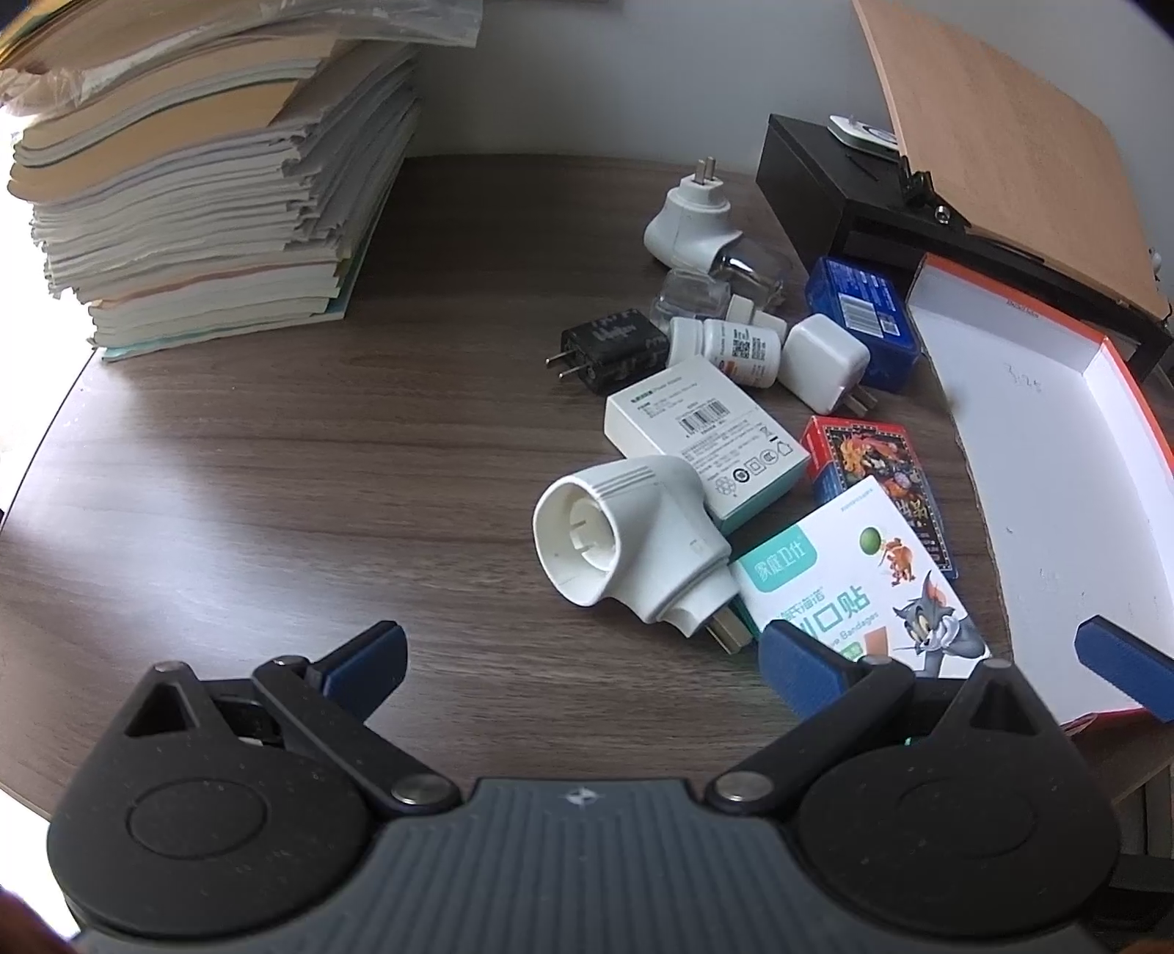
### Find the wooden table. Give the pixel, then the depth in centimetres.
(293, 470), 24.2 cm

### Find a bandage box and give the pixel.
(858, 587)

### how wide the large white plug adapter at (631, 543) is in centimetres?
Close to 6.3 cm.

